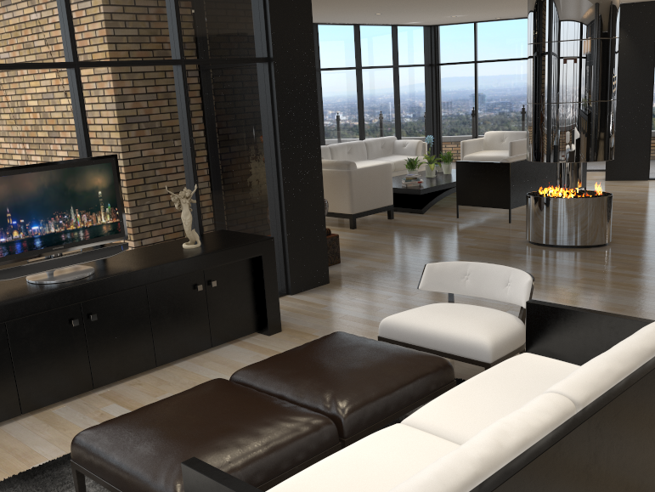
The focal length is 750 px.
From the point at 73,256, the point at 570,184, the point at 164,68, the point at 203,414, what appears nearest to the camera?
the point at 203,414

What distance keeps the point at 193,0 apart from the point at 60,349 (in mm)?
2844

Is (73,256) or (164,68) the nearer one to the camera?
(73,256)

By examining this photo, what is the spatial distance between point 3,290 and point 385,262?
4109 millimetres

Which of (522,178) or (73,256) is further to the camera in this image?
(522,178)

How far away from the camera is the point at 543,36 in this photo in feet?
24.7

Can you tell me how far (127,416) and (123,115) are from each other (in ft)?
9.41

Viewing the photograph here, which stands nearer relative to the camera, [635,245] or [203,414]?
[203,414]

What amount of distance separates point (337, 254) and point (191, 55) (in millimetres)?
2714

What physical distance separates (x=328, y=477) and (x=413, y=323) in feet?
6.34

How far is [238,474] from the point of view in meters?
2.80

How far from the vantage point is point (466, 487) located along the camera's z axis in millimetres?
1943

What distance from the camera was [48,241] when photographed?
466 cm

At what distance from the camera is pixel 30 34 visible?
4952 millimetres

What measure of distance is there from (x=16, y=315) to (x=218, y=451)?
1.97 meters

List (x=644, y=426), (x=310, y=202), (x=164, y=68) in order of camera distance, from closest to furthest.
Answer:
1. (x=644, y=426)
2. (x=164, y=68)
3. (x=310, y=202)

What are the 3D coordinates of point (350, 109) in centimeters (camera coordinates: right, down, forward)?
(39, -231, 1287)

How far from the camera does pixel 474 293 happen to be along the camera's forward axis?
15.4 ft

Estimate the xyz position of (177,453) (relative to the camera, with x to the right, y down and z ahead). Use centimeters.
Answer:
(-58, 80, 286)

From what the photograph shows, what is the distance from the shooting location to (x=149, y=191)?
5.69 meters

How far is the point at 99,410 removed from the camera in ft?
14.7

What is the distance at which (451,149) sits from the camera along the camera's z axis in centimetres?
1455

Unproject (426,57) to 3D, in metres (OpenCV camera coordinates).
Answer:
(1.84, -3.51, 14.18)
